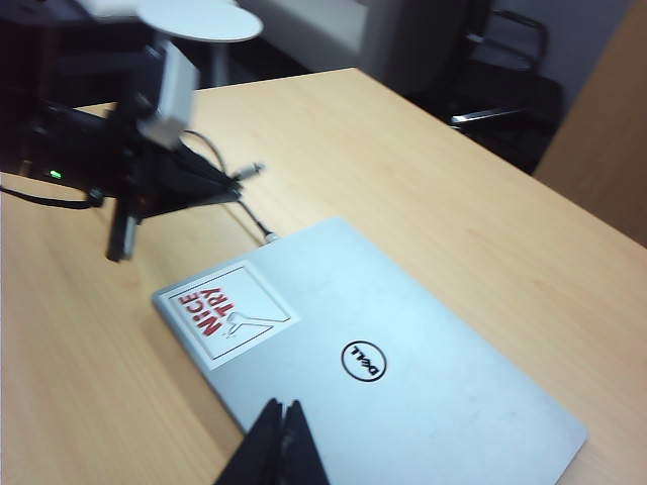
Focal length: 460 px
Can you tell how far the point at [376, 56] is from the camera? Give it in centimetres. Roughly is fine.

It's roughly 205 centimetres from the lens.

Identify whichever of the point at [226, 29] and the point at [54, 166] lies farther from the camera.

The point at [226, 29], by depth.

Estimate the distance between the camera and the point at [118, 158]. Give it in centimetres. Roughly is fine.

Roughly 33 centimetres.

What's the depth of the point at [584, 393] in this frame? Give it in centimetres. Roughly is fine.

I'd say 44 centimetres.

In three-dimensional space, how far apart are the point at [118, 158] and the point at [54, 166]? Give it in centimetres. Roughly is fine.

About 4 centimetres, straight-line.

